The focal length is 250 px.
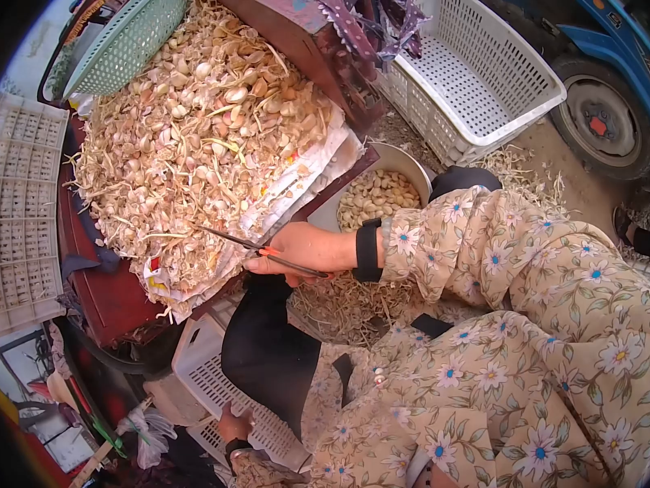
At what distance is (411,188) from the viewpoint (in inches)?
22.85

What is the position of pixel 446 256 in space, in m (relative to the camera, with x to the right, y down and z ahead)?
(0.108, 0.011, 0.205)

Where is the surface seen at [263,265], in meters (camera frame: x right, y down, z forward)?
(-0.072, 0.024, 0.283)

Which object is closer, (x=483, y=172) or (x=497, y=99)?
(x=483, y=172)

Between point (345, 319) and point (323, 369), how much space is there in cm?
34.4

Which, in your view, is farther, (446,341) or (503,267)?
(446,341)

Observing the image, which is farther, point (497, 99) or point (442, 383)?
point (497, 99)

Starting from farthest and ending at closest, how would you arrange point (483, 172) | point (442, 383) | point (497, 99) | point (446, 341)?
point (497, 99) → point (483, 172) → point (446, 341) → point (442, 383)

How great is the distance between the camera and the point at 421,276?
235 mm

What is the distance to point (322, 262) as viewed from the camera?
0.266m

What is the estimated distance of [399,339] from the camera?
307 mm

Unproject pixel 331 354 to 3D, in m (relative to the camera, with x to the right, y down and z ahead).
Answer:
(0.009, 0.192, 0.403)

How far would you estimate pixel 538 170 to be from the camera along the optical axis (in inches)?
23.08

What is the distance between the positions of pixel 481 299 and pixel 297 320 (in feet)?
2.097

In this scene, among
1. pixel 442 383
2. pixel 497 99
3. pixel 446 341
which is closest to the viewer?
pixel 442 383

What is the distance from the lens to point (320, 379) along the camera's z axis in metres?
0.379

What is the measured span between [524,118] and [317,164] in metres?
0.451

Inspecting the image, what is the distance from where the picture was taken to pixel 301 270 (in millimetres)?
274

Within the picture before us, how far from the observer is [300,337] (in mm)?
480

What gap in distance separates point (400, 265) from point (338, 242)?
2.73 inches

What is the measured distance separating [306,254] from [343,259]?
40 mm

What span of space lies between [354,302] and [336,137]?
1.695 feet

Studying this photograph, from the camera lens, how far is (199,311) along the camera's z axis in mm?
475
